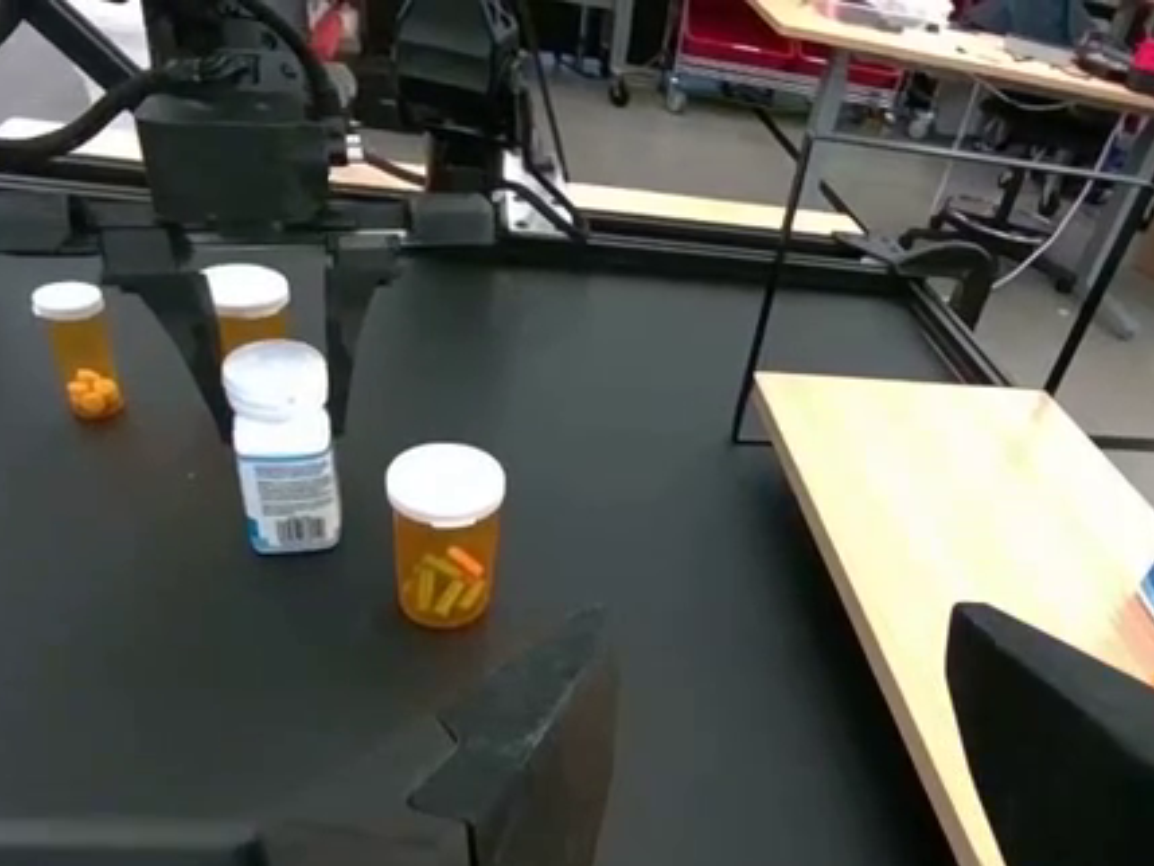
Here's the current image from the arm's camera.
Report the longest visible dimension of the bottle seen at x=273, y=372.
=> 3.7 inches
